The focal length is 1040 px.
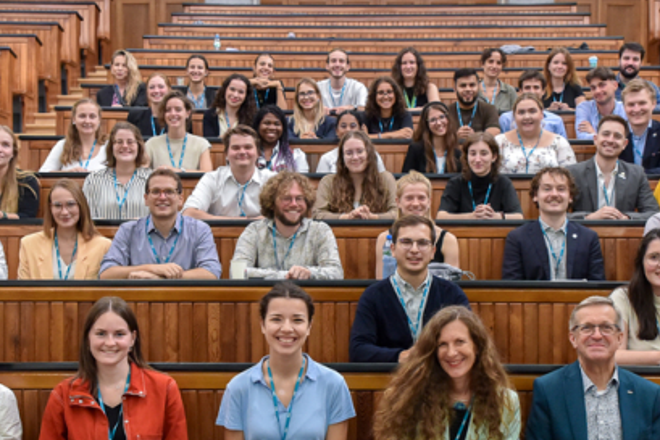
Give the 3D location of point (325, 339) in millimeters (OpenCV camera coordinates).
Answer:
(-13, 322, 2788)

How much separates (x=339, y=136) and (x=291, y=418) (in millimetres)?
2178

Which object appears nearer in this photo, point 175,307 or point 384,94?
point 175,307

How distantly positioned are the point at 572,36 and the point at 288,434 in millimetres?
5744

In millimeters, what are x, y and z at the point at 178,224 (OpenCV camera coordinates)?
(-459, 15, 3144)

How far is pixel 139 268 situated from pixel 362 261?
75 centimetres

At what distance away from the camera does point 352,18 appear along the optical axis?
8.19 meters

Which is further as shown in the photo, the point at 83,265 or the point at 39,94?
the point at 39,94

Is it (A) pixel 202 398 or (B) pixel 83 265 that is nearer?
(A) pixel 202 398

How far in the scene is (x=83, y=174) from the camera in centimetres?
392

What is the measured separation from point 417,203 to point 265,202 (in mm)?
450

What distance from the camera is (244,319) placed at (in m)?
2.75

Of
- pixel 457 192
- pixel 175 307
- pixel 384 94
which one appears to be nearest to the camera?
pixel 175 307

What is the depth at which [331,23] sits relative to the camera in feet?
25.9

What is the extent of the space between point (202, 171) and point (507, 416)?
2.29 m

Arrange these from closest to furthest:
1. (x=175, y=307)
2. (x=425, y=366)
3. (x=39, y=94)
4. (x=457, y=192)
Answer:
(x=425, y=366) → (x=175, y=307) → (x=457, y=192) → (x=39, y=94)

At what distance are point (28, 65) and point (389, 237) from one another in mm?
3889

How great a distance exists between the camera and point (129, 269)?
2966 millimetres

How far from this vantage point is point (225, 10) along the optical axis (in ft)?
27.4

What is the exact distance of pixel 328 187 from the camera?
3.69m

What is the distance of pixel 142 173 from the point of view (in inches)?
145

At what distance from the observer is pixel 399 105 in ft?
15.5

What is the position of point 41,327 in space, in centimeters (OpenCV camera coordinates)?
(-77, 29, 273)
